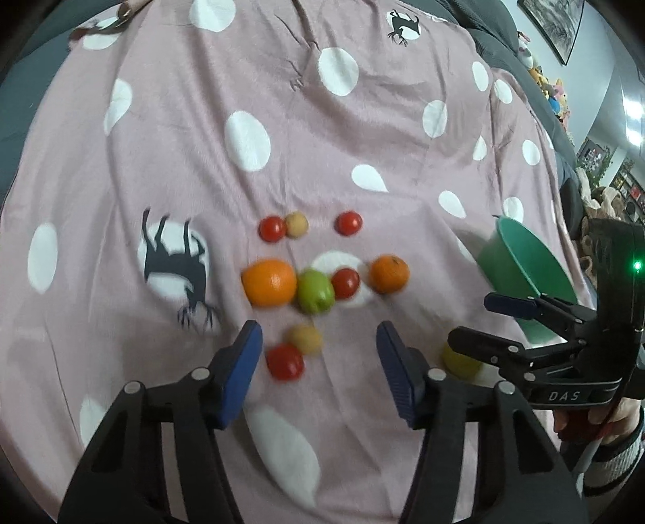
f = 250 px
Give the 3D distance separating the surface at 402,432 and the surface at 479,179.
542 millimeters
Does the surface at 437,388 fall at a range of less than 200 millimeters from the camera?
yes
From the viewpoint of this shot, is the surface at 171,391 under 110 millimeters away?
yes
distance from camera to the surface at 479,179?
463 millimeters
